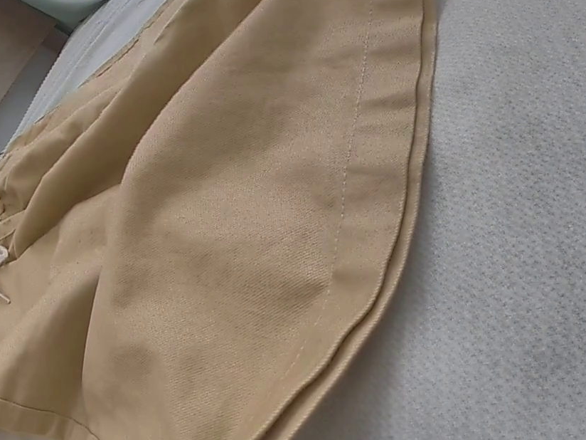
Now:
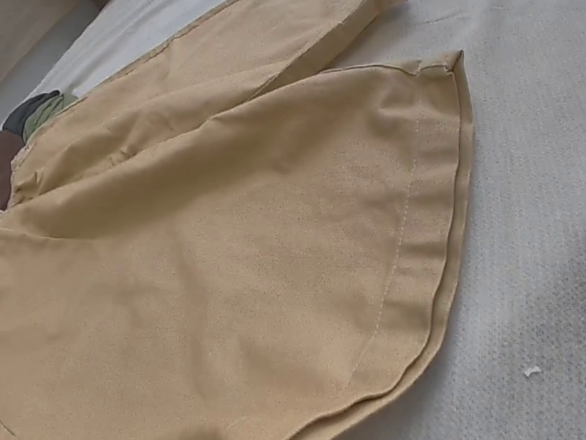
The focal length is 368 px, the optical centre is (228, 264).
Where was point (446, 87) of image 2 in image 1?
moved
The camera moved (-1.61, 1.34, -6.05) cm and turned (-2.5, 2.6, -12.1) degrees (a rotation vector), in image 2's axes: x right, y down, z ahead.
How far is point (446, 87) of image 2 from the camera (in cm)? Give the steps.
In image 1: it moved, so can't triangulate
Estimated depth ~ 14.7 cm
